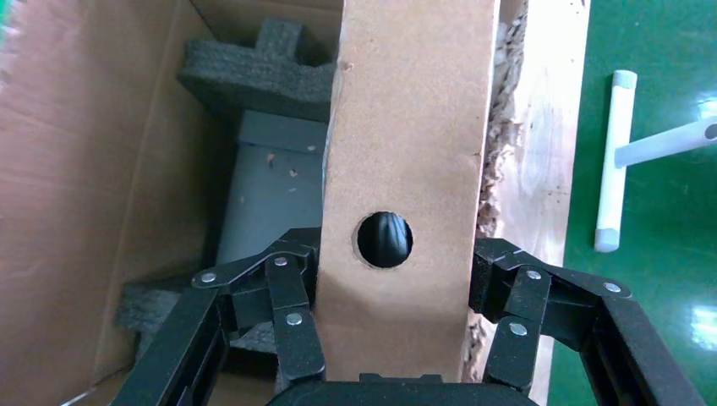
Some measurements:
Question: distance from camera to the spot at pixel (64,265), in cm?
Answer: 27.8 cm from the camera.

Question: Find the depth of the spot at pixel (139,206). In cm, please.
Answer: Roughly 35.0 cm.

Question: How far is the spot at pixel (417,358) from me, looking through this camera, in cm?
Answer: Roughly 12.2 cm.

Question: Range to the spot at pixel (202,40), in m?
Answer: That's 0.368 m.

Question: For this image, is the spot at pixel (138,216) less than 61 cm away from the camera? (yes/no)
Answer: yes

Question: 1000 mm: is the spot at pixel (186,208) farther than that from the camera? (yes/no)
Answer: no

